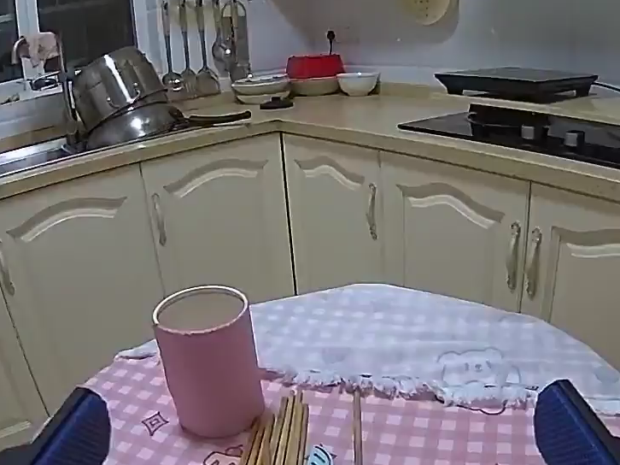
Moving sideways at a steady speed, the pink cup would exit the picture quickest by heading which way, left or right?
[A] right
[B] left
B

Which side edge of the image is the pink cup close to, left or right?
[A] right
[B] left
B

